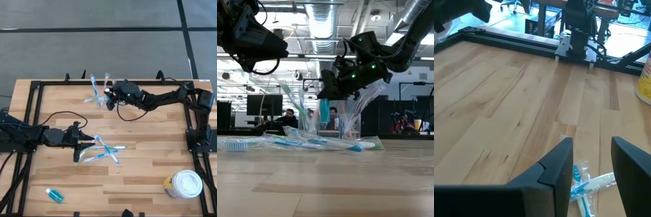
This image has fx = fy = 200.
Prompt: How far is the desk seen at (503, 97) located from point (514, 112)?
Response: Approximately 5.7 cm

Prompt: How far is point (498, 68) located from point (507, 43)?
Response: Approximately 14.8 cm

Prompt: How far is point (650, 183) located from point (514, 41)?
Response: Approximately 67.8 cm

